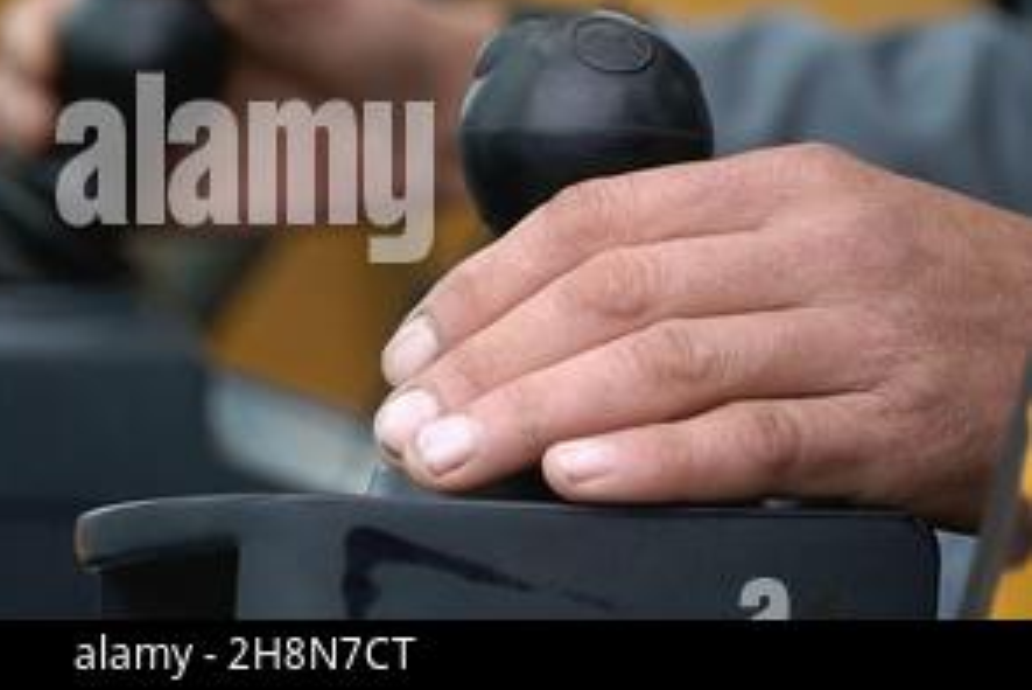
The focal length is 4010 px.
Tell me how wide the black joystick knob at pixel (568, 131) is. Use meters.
0.047 meters.
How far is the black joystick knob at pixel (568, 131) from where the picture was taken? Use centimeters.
76.1 centimeters.
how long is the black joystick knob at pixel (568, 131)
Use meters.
0.100 meters.
